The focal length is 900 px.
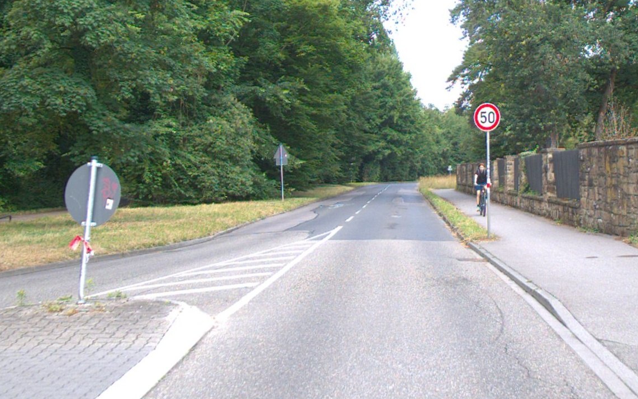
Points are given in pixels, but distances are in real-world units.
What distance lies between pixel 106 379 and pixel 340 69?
5109 cm

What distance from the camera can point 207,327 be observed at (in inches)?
324

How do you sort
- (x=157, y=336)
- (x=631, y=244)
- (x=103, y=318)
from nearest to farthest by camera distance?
(x=157, y=336) → (x=103, y=318) → (x=631, y=244)

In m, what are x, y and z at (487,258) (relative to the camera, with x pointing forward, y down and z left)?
(15.62, 0.99, -2.94)

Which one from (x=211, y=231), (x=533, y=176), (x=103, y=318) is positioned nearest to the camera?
(x=103, y=318)

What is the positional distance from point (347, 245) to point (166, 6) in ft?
38.5

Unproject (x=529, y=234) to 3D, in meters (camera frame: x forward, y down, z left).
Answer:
(19.89, 0.77, -4.70)

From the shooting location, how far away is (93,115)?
2594 cm

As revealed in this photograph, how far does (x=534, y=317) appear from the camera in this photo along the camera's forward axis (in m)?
8.89

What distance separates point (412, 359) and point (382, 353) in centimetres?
32

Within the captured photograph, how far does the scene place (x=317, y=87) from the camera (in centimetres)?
5446

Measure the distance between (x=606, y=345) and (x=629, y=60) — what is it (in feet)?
158

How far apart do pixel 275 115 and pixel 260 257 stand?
118 ft

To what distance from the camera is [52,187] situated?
49.1 meters

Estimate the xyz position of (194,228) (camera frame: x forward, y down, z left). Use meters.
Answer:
(25.41, 0.74, 3.41)

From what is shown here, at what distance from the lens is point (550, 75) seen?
144ft

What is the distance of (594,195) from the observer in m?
20.7

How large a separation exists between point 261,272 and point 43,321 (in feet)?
17.2

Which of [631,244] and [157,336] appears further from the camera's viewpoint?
[631,244]

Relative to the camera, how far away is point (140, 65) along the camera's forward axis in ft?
84.9

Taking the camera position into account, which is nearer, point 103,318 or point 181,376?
point 181,376

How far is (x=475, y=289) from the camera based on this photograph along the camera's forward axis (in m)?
11.1

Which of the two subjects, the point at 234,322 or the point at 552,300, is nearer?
the point at 234,322
